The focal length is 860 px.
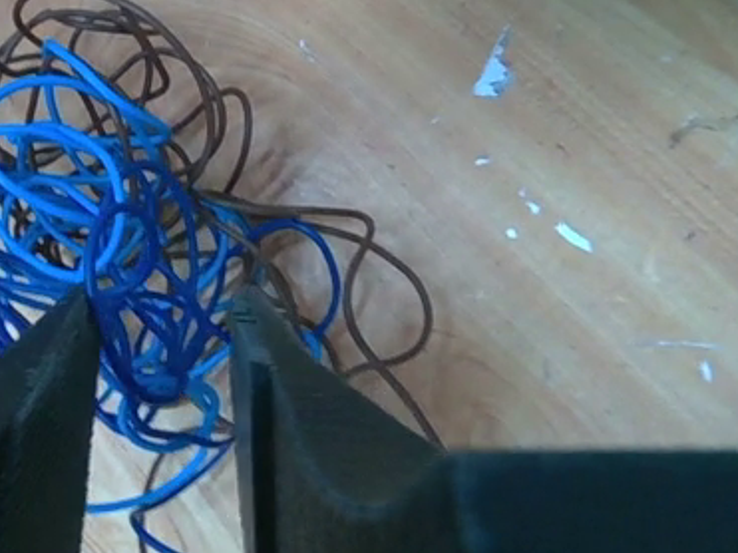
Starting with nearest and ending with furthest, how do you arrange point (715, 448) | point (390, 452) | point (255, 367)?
point (390, 452) → point (255, 367) → point (715, 448)

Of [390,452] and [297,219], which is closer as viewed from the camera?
[390,452]

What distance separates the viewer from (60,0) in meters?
0.231

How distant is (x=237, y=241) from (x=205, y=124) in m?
0.035

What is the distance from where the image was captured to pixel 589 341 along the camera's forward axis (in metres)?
0.204

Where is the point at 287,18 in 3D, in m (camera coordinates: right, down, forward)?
(-0.021, -0.067, 0.218)

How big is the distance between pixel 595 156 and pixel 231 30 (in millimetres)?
96

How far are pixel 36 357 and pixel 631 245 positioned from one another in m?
0.142

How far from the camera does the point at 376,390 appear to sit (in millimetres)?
212

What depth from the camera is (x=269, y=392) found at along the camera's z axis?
0.097m

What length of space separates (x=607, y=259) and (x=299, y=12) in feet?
0.314

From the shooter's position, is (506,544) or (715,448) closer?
(506,544)

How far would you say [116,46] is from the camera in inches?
8.92

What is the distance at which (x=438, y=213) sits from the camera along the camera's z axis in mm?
210

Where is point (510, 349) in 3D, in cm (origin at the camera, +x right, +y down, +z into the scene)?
(3.1, 1.6, 20.7)

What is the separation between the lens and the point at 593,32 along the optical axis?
0.674 feet

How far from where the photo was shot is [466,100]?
0.210m

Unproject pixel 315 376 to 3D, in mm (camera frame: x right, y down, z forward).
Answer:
(-7, 12, 103)

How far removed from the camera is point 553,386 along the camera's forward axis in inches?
8.07

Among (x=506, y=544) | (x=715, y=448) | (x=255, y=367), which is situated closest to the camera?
(x=506, y=544)

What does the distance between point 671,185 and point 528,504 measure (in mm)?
179

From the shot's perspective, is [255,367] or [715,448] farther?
[715,448]

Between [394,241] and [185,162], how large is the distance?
0.058m
